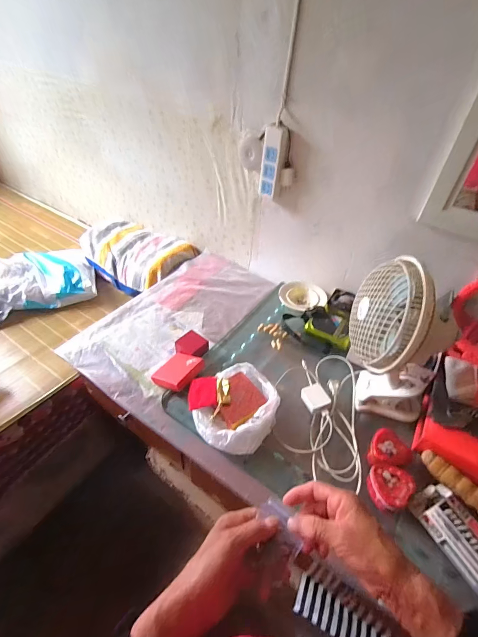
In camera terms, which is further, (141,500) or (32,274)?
(141,500)

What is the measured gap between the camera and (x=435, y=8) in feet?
1.78

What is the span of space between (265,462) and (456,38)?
0.81 meters

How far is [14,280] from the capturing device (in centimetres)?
114.6

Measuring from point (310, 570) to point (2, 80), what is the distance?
202.6 cm

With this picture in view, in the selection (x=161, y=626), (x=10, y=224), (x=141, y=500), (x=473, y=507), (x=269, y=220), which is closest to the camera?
(x=161, y=626)

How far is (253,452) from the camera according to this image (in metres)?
0.63

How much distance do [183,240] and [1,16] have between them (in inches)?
39.37

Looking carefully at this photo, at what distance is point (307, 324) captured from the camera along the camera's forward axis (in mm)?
860

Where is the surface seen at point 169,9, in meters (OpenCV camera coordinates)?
(-0.175, -0.780, 0.824)

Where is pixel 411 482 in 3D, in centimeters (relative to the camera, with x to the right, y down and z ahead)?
(30.2, 28.6, 56.9)

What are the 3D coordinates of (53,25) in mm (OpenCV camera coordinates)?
(-605, -959, 1065)

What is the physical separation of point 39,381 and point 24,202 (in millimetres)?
1293

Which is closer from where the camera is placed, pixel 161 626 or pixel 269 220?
pixel 161 626

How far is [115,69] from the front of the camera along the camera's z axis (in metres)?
1.01

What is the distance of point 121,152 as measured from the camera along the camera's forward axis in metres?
1.21

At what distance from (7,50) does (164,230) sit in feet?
2.94

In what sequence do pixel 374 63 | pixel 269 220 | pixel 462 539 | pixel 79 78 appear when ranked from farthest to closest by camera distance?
1. pixel 79 78
2. pixel 269 220
3. pixel 374 63
4. pixel 462 539

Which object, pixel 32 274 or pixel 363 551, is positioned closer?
pixel 363 551

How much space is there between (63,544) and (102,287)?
3.178 feet

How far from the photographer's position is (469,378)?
2.305 feet

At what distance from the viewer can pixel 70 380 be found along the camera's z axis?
0.92 metres

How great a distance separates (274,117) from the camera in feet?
2.65
